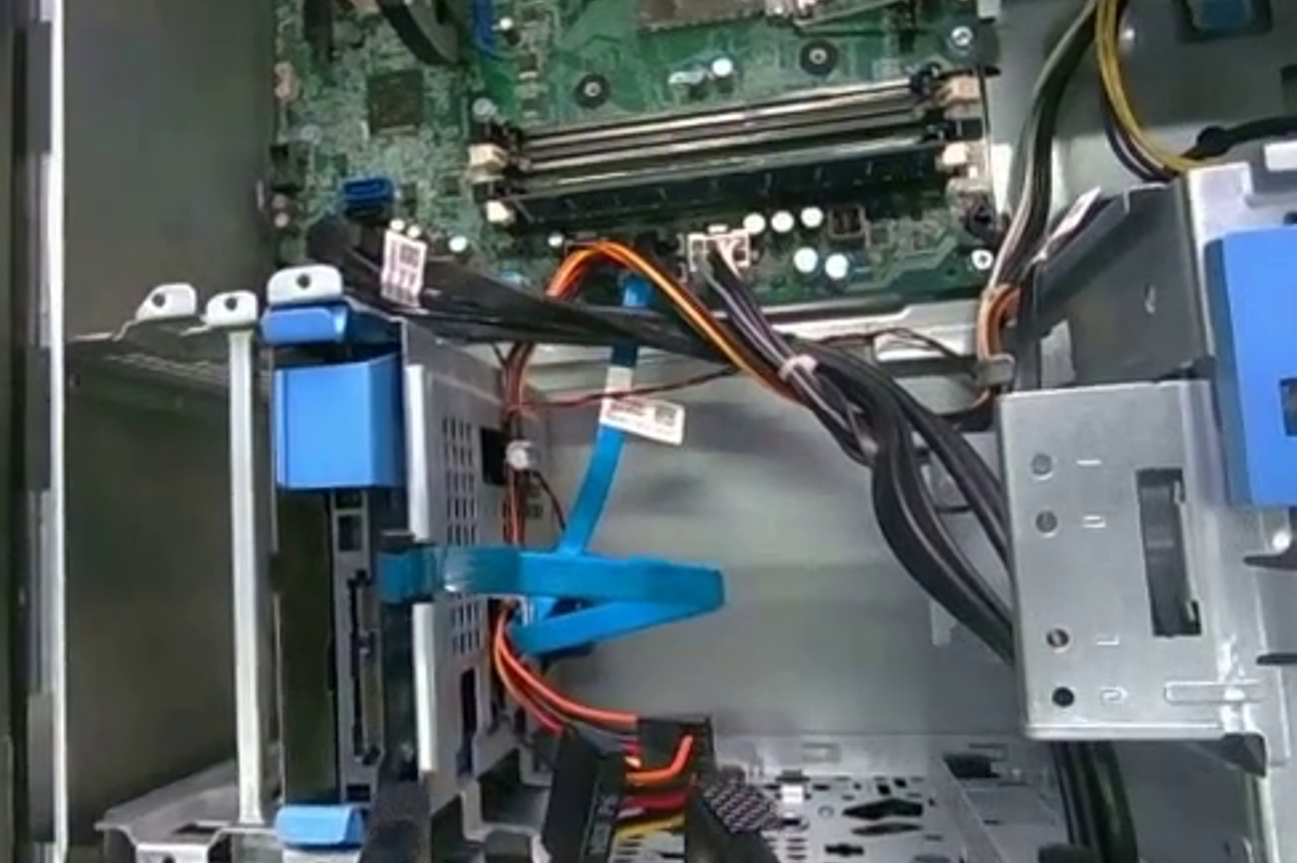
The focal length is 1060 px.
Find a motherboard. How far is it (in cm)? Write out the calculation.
Pixel: (651, 9)
Opposite edges: (276, 32), (987, 38)
Span in pixels = √((987 - 276)² + (38 - 32)²) = 711 px
Actual span ≈ 24.9 cm
Depth = focal length × actual span / span in pixels = 1060 × 24.9 / 711 = 37.1 cm
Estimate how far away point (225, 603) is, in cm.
34.2
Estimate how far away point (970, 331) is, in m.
0.33
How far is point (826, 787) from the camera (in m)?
0.32
